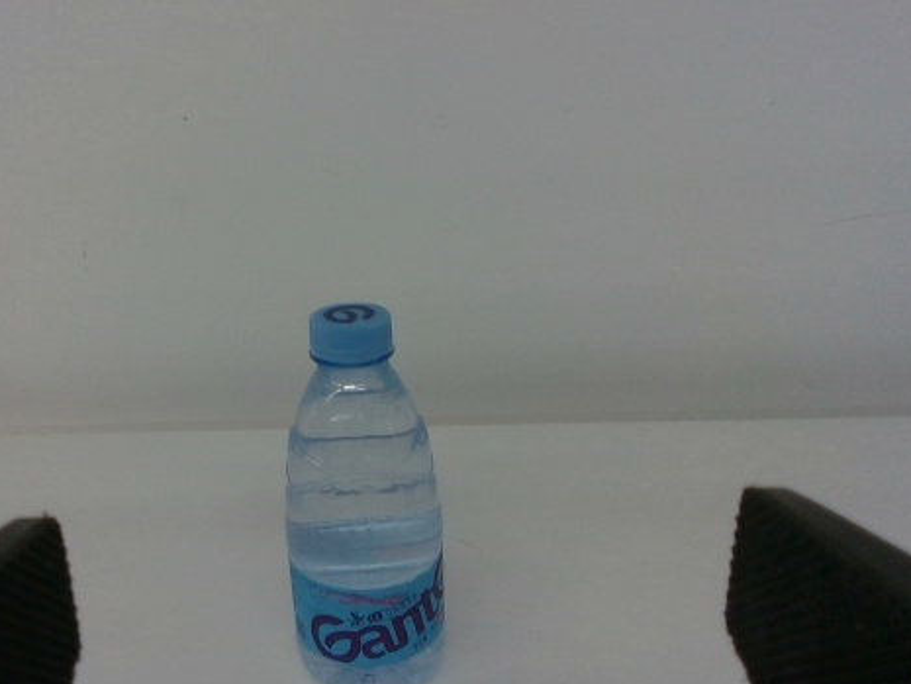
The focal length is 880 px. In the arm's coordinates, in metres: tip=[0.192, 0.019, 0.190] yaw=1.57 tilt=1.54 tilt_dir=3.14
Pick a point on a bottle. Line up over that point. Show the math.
Bottle: pixel (363, 506)
Where the gripper would land: below the picture
Gap right in the picture ≈ -0.006 m
Gap up in the picture ≈ 0.190 m
Picture right, in the arm's axes = (cos(yaw), sin(yaw)) = (cos(1.57), sin(1.57)) = (0.001, 1.000)
Picture up, in the arm's axes = (-sin(yaw), cos(yaw)) = (-1.000, 0.001)
Move = gap right * picture right + gap up * picture up = -0.006 * (0.001, 1.000) + 0.190 * (-1.000, 0.001) = (-0.190, -0.006) m
New position = tip + move = (0.192, 0.019) + (-0.190, -0.006) = (0.002, 0.013) m
Length of the move = sqrt((-0.190)^2 + (-0.006)^2) = 0.190 m
Lined up before the move (within 0.02 m)? 0.190 >= 0.02, so no
